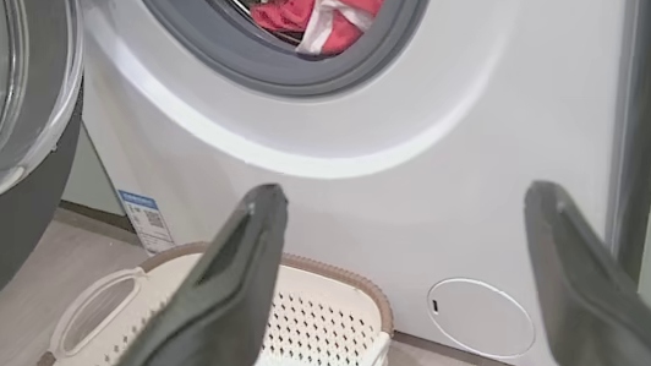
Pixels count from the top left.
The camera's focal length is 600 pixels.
[request] Depth of the point at (x=528, y=148) from the viewer in inches?
[reply] 18.6
[request] How far does the point at (x=589, y=93) lie from the point of view of this shot in inches?
[reply] 16.4
[request] does the point at (x=461, y=98) sit closer to the lens than the point at (x=509, y=324) does
Return a boolean.
[reply] True
